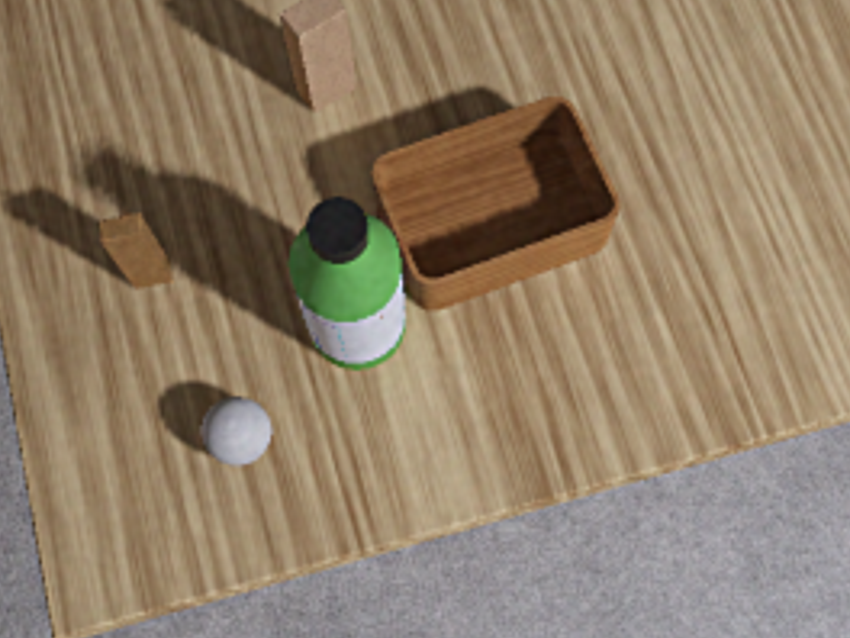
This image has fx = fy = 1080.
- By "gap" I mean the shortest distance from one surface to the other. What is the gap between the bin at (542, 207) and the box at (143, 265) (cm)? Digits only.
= 13.4
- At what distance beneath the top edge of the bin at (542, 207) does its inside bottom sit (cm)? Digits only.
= 4.2
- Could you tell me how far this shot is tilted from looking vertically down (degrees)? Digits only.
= 19
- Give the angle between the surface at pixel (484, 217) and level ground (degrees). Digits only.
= 0
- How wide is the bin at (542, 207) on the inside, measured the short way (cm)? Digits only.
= 8.3
